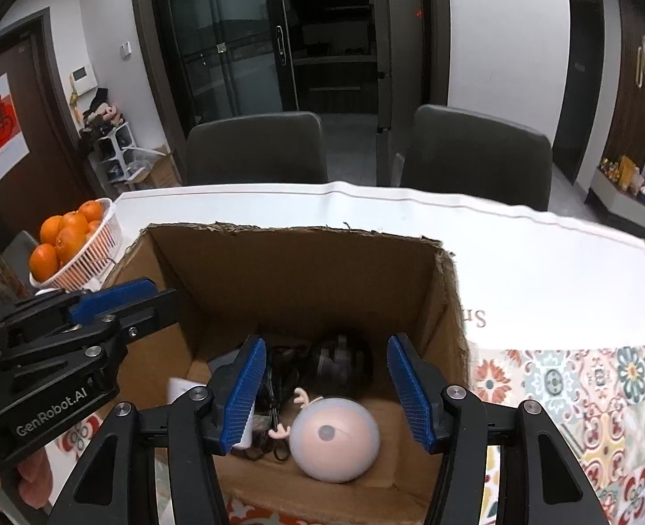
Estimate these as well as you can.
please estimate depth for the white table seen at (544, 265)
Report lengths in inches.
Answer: about 12.2 in
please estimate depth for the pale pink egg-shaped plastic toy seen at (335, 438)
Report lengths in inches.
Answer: about 6.3 in
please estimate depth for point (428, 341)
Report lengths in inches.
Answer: about 6.2 in
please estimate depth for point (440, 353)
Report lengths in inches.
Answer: about 5.2 in
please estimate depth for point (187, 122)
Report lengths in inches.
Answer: about 54.2 in
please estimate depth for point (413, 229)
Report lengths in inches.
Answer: about 15.2 in
